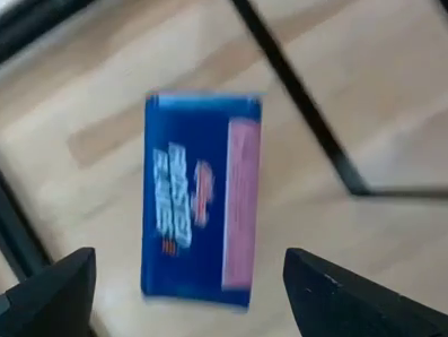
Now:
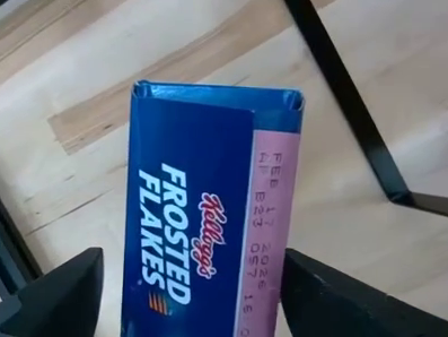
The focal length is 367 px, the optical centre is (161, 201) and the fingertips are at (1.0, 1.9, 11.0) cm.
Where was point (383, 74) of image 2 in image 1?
[340, 95]
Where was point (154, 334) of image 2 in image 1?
[166, 272]
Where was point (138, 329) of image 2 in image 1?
[155, 270]
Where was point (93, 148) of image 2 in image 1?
[103, 162]
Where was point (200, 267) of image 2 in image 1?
[197, 218]
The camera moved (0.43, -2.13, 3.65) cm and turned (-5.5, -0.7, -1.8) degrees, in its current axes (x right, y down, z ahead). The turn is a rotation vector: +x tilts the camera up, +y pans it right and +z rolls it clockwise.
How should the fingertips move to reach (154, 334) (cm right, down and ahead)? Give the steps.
Same point in image 1: (166, 272)
Lens distortion: small
Corrected for the turn = (166, 272) rotated by (5.5, 0.7, 1.8) degrees = (169, 236)
Shift in y = 236 − 334 = -98 px
Pixels from centre = 236 − 201 = 35 px
Depth = (focal length × move down − pixels from centre × move ahead) ÷ shift = (367 × (-2.13) − 35 × 3.65) ÷ (-98) = (-781.71 − 127.75) ÷ (-98) = -909.46 ÷ (-98) = 9.3 cm
Right of the camera = (x − centre x) × depth ÷ focal length = (154 − 161) × 9.3 ÷ 367 = -0.2 cm
Down from the camera = (y − centre y) × depth ÷ focal length = (334 − 201) × 9.3 ÷ 367 = 3.4 cm
From the fingertips = (right, down, depth) − fingertips = (-0.2, 3.4, 9.3) − (1.0, 1.9, 11.0) = (-1.2, 1.5, -1.7) cm
Between the fingers? yes
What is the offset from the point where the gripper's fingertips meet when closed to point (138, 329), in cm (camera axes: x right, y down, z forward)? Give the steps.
Same point in image 1: (155, 270)
Lens distortion: small
Corrected for the turn = (155, 270) rotated by (5.5, 0.7, 1.8) degrees = (158, 234)
Shift in y = 234 − 329 = -95 px
Pixels from centre = 234 − 201 = 33 px
Depth = (focal length × move down − pixels from centre × move ahead) ÷ shift = (367 × (-2.13) − 33 × 3.65) ÷ (-95) = (-781.71 − 120.45) ÷ (-95) = -902.16 ÷ (-95) = 9.5 cm
Right of the camera = (x − centre x) × depth ÷ focal length = (138 − 161) × 9.5 ÷ 367 = -0.6 cm
Down from the camera = (y − centre y) × depth ÷ focal length = (329 − 201) × 9.5 ÷ 367 = 3.3 cm
From the fingertips = (right, down, depth) − fingertips = (-0.6, 3.3, 9.5) − (1.0, 1.9, 11.0) = (-1.6, 1.4, -1.5) cm
Between the fingers? yes
